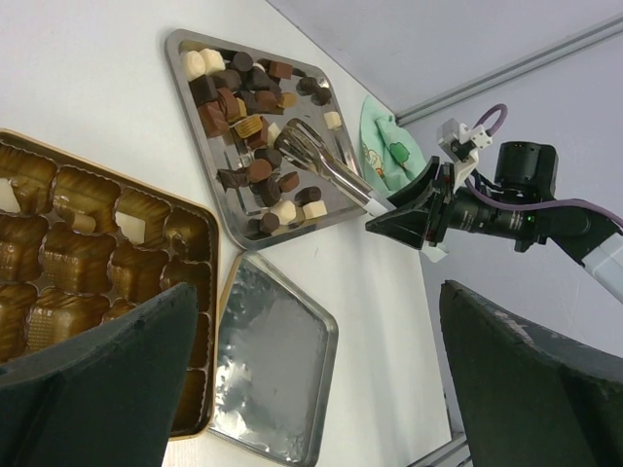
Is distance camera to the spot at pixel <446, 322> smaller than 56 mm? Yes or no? no
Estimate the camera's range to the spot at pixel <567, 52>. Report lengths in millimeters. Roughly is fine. 843
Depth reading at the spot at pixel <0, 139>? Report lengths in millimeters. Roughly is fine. 248
